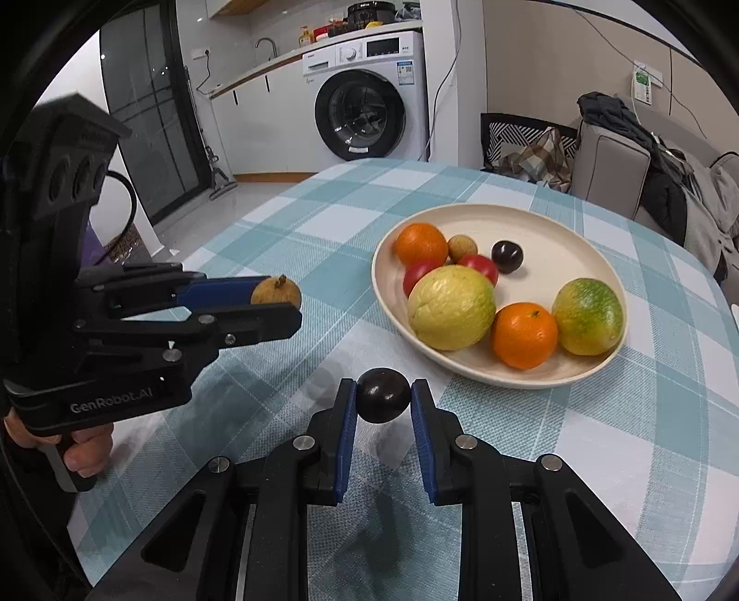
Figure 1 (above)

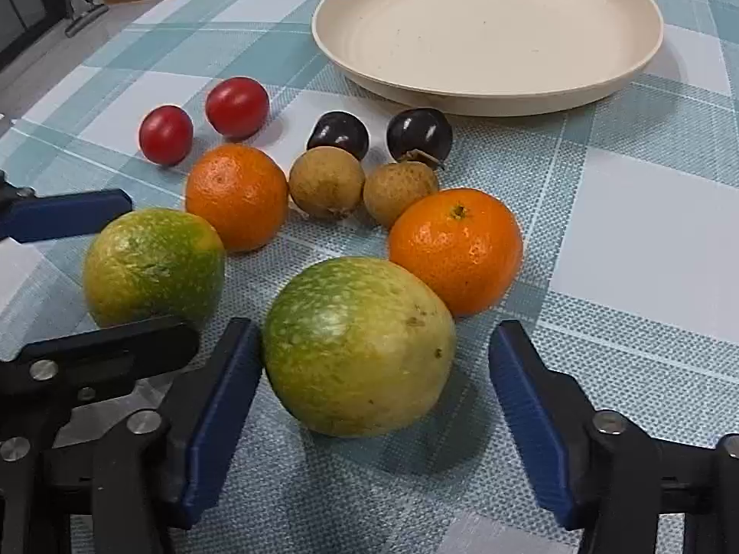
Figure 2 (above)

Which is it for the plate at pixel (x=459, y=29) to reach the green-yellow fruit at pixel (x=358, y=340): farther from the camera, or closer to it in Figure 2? closer
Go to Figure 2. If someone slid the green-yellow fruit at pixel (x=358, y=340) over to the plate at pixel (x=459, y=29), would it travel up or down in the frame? up
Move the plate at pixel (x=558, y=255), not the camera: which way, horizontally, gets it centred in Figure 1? left
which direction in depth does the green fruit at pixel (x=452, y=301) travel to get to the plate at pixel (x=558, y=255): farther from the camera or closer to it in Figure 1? farther
